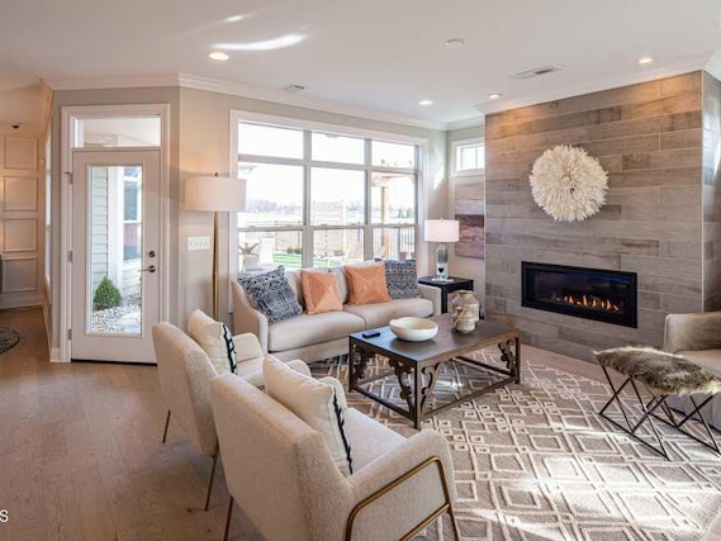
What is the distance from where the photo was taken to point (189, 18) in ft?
9.97

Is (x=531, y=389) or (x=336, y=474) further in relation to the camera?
(x=531, y=389)

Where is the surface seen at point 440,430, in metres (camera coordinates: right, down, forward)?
(0.53, 1.06, 3.08)

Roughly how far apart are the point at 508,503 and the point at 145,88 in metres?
4.44

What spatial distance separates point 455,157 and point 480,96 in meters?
1.45

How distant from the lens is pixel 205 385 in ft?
7.45

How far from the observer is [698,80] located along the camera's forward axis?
3.71 m

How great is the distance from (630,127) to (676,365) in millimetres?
2340

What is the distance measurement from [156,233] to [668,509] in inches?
170

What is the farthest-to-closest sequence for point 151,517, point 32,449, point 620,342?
1. point 620,342
2. point 32,449
3. point 151,517

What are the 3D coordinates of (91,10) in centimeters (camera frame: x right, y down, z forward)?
(-167, -162, 292)

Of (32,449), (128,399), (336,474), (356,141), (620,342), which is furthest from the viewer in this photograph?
(356,141)

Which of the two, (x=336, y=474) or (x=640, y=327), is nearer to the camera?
(x=336, y=474)

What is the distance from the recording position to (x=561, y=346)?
4779mm

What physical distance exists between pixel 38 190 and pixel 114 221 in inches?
148

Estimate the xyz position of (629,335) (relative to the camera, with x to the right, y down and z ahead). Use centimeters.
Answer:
(250, 60, 426)

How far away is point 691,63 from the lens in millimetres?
3696

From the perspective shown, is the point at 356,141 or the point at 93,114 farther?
the point at 356,141

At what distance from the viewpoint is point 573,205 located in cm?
445

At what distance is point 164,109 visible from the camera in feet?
14.2

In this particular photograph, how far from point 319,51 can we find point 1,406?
3.58 metres

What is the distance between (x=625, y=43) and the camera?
11.2 ft

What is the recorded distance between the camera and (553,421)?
125 inches
